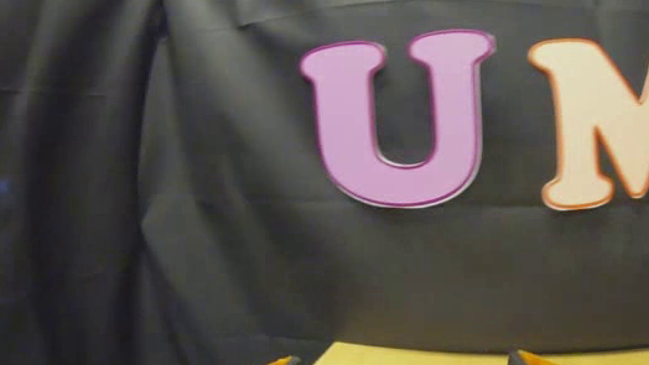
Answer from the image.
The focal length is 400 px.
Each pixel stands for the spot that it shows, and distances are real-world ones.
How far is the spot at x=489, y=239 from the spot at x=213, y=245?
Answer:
about 53.0 centimeters
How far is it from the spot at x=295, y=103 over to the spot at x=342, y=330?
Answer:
about 48.3 centimeters
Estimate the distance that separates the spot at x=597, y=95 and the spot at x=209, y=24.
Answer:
about 73.1 centimeters
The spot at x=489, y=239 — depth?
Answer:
about 56.9 centimeters
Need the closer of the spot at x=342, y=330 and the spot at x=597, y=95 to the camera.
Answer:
the spot at x=597, y=95
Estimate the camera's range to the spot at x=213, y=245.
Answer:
about 78.0 centimeters
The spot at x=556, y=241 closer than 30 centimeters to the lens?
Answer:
nope
